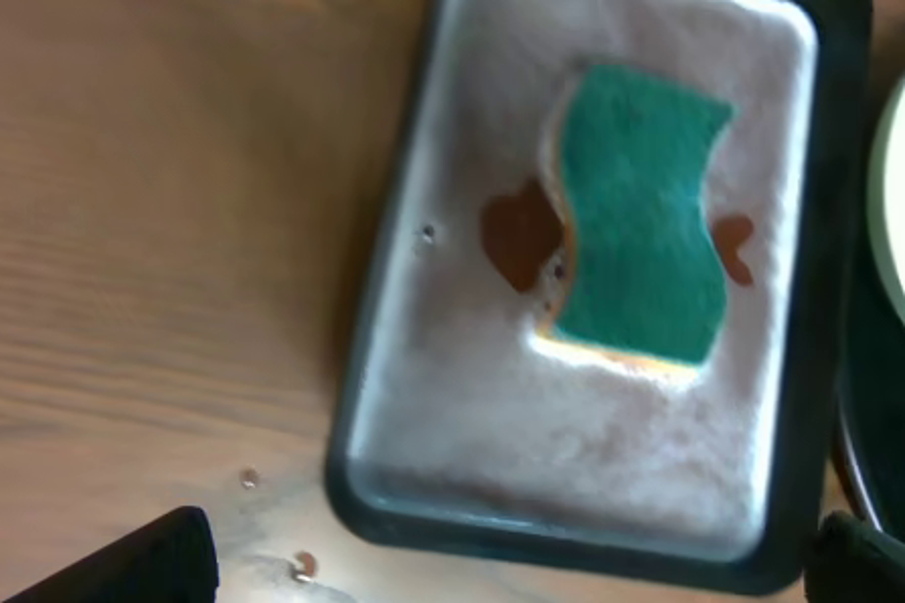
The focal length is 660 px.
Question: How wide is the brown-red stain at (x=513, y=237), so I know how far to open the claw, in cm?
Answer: 3.4 centimetres

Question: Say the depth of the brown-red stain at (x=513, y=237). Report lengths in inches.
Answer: 10.7 inches

